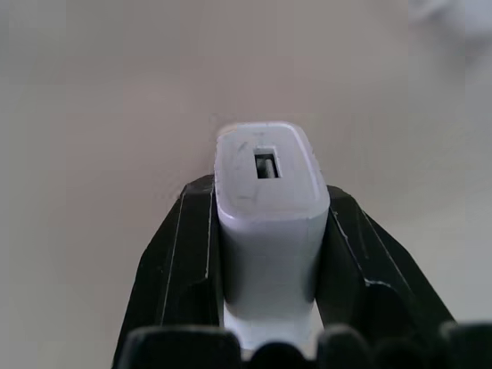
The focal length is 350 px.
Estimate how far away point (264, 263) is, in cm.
7.2
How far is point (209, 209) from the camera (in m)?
0.07
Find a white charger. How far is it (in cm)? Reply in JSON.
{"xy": [271, 192], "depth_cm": 7.3}
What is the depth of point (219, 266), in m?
0.07
